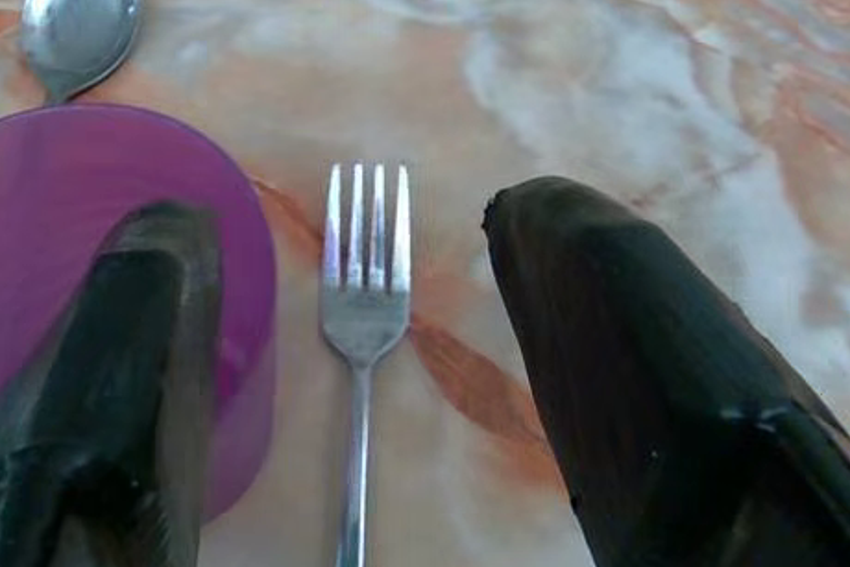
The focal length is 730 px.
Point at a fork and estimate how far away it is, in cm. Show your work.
Pixel: (359, 342)
Edges: (365, 163), (365, 562)
Span in pixels = 562 - 163 = 399 px
True span ~ 10.8 cm
Depth = focal length * true span / span in pixels = 730 * 10.8 / 399 = 19.8 cm
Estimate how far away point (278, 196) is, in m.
0.21
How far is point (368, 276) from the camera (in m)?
0.20
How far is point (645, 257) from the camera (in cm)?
7.2
